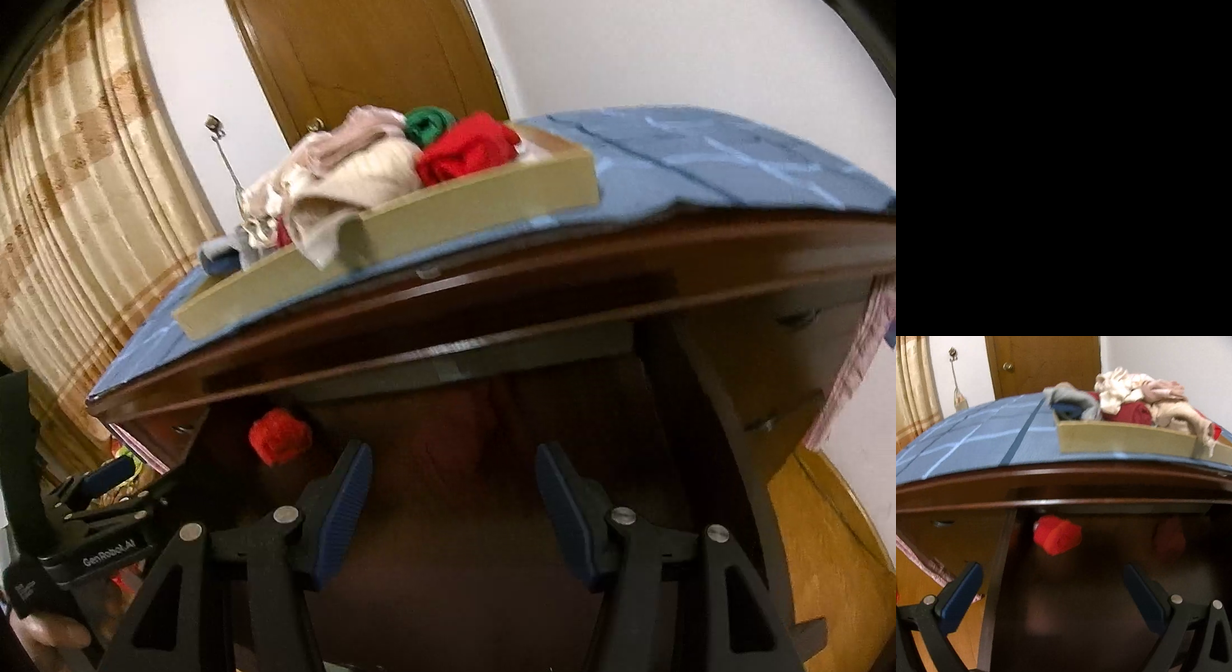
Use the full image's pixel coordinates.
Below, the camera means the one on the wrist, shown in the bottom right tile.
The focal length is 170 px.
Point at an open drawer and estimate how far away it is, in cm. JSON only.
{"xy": [1085, 589], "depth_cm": 20.7}
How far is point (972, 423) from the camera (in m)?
0.29
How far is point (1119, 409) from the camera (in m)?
0.17
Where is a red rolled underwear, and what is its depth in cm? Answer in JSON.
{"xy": [1057, 535], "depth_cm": 23.6}
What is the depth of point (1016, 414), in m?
0.28
